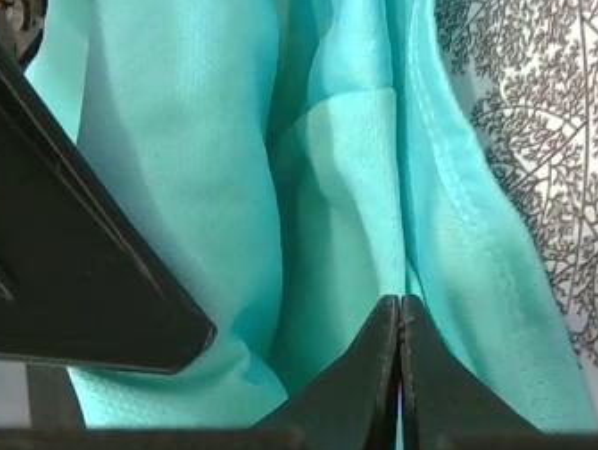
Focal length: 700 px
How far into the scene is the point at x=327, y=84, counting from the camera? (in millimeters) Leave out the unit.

182

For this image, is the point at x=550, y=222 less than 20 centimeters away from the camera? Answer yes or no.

yes

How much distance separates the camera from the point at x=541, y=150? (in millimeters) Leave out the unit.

153

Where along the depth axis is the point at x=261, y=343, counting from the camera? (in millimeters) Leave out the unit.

168

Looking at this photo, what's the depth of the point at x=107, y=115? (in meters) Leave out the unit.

0.156

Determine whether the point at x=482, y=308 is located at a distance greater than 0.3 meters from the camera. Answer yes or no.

no

